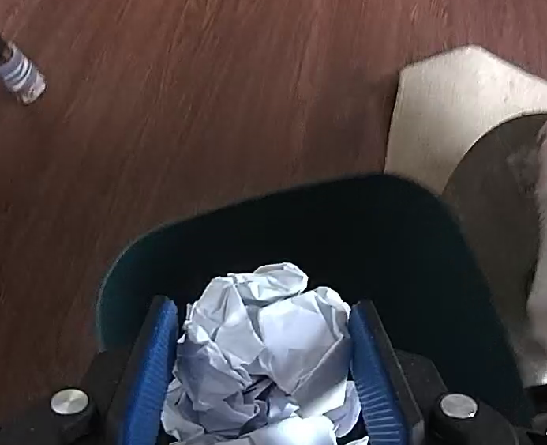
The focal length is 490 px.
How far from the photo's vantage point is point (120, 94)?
0.618 meters

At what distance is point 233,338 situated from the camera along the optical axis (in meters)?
0.114

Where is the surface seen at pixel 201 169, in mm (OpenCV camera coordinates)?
(-89, -65, 595)

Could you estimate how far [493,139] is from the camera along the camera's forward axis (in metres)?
0.506

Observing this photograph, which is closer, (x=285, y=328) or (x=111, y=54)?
(x=285, y=328)

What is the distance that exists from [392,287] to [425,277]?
0.170 feet

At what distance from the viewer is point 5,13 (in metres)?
0.649

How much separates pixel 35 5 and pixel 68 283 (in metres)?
0.465

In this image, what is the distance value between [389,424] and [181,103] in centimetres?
59.5

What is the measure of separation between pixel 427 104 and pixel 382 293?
0.361 m

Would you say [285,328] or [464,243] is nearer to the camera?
[285,328]

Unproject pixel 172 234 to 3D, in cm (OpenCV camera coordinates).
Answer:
(-5.7, 0.7, 27.2)

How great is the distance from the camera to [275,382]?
0.350ft

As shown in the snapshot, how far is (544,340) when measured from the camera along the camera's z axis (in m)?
0.247

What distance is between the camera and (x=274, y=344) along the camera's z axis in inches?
4.46

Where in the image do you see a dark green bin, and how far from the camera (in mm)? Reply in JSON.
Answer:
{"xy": [265, 234], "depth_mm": 332}

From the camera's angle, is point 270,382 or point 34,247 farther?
point 34,247

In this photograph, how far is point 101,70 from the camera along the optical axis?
2.063ft
